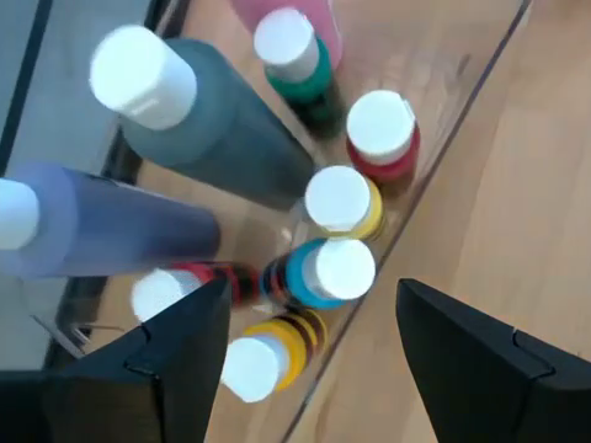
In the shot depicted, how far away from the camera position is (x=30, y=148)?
1.403 metres

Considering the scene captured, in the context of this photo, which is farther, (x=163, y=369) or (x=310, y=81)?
(x=310, y=81)

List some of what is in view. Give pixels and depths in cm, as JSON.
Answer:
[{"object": "lilac bottle", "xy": [89, 228], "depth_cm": 16.1}, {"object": "grey bottle", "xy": [211, 111], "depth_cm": 14.1}]

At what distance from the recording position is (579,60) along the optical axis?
0.786 ft

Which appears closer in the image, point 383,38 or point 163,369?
point 163,369

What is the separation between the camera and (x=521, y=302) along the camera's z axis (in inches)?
9.25

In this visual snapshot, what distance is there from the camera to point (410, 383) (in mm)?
245

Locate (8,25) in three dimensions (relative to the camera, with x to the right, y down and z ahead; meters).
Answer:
(-1.118, -0.764, 1.486)

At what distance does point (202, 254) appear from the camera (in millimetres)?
264

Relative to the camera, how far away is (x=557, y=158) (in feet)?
0.780

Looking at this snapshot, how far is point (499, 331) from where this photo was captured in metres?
0.075

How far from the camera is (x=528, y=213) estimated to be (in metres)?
0.238

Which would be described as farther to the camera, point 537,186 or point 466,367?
point 537,186

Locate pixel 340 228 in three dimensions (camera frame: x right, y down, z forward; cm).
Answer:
(1.8, 0.3, 16.5)

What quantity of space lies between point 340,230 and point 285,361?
0.064 m

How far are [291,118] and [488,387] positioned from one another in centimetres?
23.7

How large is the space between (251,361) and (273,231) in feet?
0.399

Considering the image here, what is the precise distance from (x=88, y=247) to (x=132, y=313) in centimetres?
15.1
